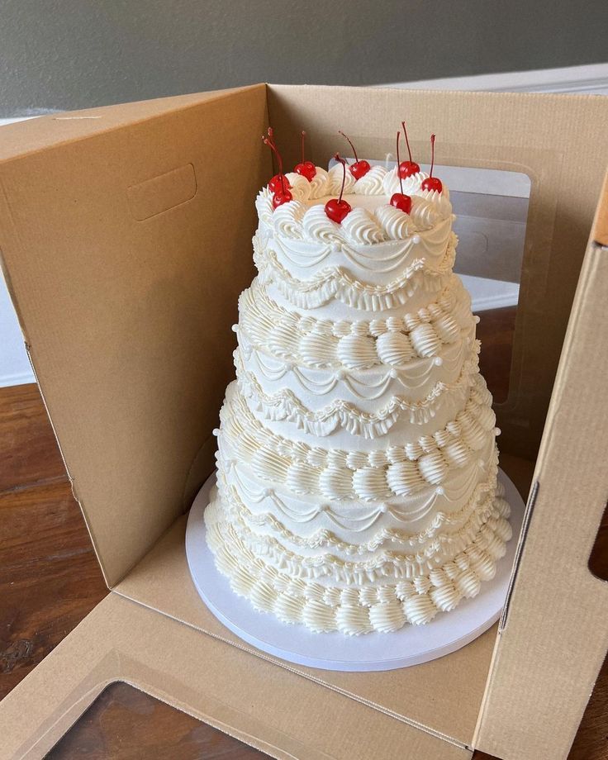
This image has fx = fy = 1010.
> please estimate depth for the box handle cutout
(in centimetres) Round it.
90 centimetres.
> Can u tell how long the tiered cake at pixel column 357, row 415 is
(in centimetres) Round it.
38 centimetres.
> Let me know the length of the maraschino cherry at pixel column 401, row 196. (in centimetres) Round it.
6 centimetres.
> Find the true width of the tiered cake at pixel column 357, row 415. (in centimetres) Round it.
22 centimetres.
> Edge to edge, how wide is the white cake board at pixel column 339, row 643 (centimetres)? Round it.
26 centimetres.
